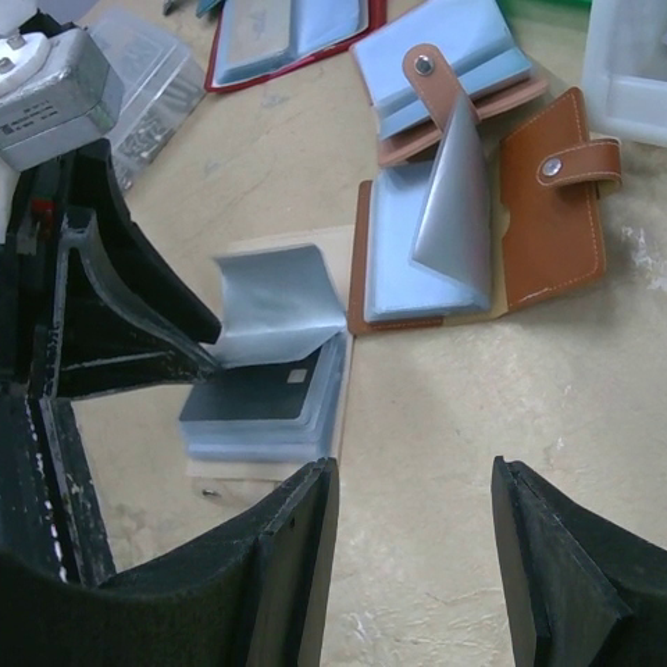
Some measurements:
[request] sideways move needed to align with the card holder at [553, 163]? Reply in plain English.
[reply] To be in line with the card holder at [553, 163], the fingertips should slide 6.7 centimeters right.
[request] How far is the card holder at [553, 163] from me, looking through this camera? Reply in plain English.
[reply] Relative to the camera, the card holder at [553, 163] sits at a depth of 28.5 centimeters.
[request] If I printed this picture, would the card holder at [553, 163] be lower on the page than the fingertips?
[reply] No.
